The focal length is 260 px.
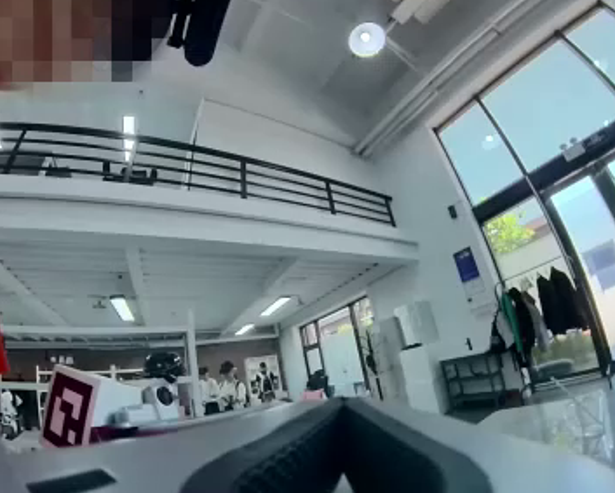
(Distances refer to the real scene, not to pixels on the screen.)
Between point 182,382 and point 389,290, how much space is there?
356.6 centimetres

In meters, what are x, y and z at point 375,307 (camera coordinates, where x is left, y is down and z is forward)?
(-1.253, 1.138, 4.679)

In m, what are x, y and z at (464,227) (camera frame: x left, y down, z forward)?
(-2.226, -0.304, 3.347)

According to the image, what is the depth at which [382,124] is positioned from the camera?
4369 millimetres

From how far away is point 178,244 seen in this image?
2620 millimetres

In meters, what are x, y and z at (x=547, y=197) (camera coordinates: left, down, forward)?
(-3.087, -0.706, 2.569)

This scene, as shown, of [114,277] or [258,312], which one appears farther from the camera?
[258,312]

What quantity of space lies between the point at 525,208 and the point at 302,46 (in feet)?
14.335

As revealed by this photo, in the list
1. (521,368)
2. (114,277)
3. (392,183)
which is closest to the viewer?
(521,368)

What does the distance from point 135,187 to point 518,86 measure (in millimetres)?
5271

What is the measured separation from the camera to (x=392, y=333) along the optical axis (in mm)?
3846

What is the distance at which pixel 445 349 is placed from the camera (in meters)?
3.324

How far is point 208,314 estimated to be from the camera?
5386mm

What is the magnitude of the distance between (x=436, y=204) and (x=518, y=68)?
8.703ft

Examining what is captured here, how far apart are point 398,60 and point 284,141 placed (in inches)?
104.35

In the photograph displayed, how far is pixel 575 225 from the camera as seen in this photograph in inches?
88.47

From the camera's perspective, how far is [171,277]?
12.001ft

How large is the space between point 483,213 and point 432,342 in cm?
207.8

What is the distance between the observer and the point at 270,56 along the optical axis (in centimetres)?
409.3

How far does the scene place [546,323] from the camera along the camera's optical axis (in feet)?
7.161

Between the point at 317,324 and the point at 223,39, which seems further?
the point at 317,324

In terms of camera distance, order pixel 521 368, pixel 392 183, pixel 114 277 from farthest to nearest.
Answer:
pixel 392 183 → pixel 114 277 → pixel 521 368

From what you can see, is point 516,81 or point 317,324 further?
point 317,324
